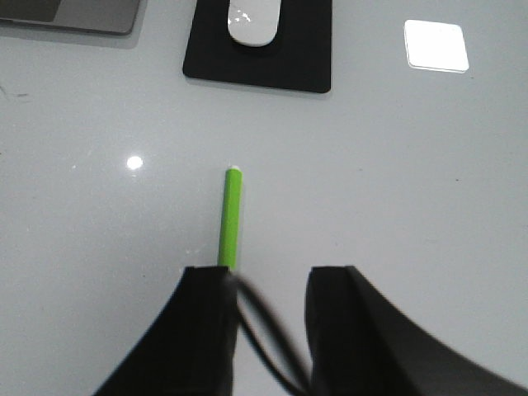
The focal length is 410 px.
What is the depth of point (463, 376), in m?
0.067
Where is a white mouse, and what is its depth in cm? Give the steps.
Location: (252, 18)
Edge pixels: (228, 23), (277, 23)
Size in the image = 277 - 228 = 49 px
True size ~ 5.5 cm
Depth = focal length * true size / size in the image = 410 * 5.5 / 49 = 46.0 cm
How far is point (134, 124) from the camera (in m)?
0.410
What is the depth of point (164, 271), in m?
0.349
